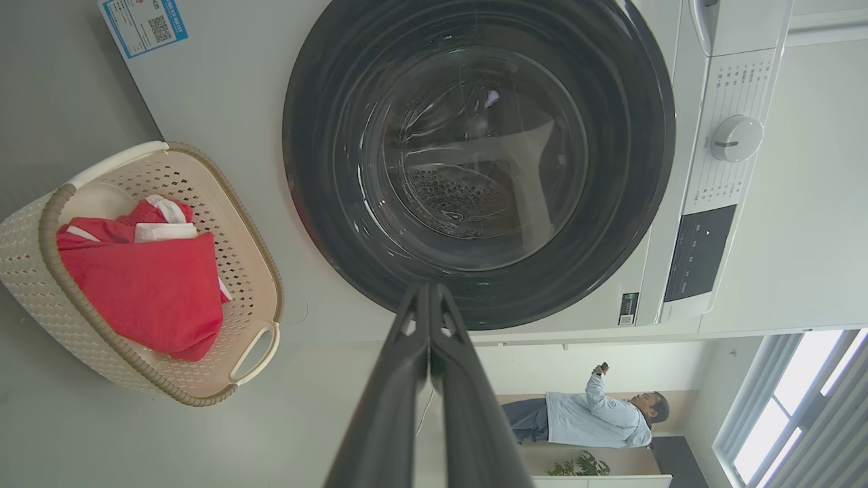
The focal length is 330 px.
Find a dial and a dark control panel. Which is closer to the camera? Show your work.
Dial: at (736, 137), depth ~ 30.2 cm
Dark control panel: at (698, 251), depth ~ 37.9 cm
Compare the depths: 30.2 < 37.9
Answer: dial
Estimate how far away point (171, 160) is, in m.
0.319
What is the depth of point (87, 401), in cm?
36.6
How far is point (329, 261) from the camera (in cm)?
40.4
